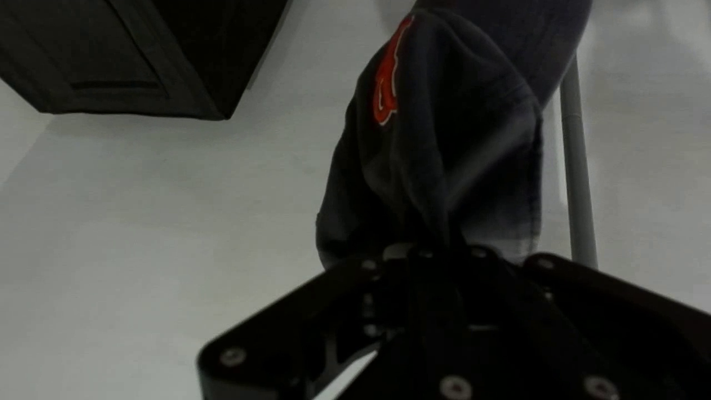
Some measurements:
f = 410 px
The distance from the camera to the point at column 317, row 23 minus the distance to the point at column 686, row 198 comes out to 43.7 cm.
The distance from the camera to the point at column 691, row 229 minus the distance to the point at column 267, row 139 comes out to -28.1 cm.
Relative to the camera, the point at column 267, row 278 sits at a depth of 74.9 cm.
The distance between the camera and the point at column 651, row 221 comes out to 66.1 cm.
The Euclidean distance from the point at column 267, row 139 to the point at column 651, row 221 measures 75.0 cm.
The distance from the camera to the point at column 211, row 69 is 74.8 cm.
